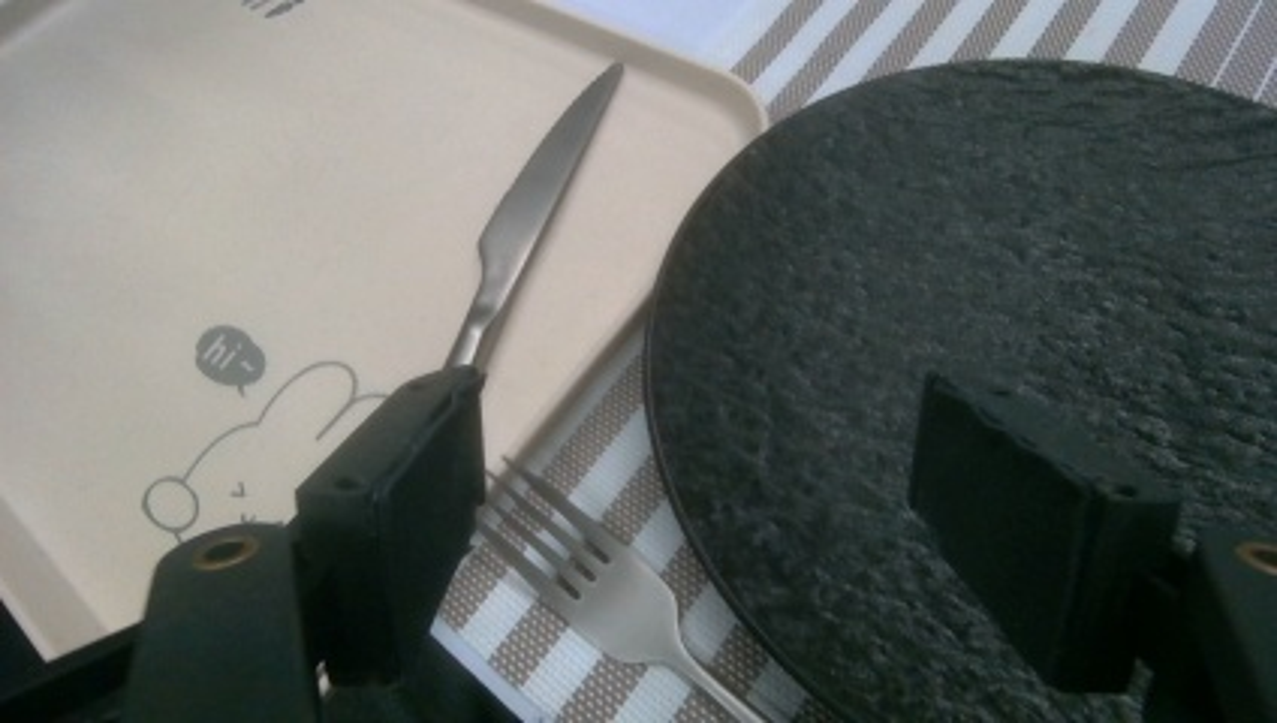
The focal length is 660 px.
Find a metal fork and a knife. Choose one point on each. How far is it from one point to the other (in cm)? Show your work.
Metal fork: at (603, 591), depth ≈ 17.1 cm
Knife: at (525, 209), depth ≈ 22.9 cm
Gap across the image ≈ 11.7 cm
Depth gap = 22.9 - 17.1 = 5.8 cm
Total distance = √(gap across the image² + depth gap²) = √(11.7² + 5.8²) = 13.1 cm
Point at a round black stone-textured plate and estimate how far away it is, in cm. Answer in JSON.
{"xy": [998, 218], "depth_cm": 19.2}
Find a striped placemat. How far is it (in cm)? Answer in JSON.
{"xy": [805, 49], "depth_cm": 25.7}
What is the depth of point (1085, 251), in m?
0.18
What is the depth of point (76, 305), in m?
0.24
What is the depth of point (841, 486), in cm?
16.2
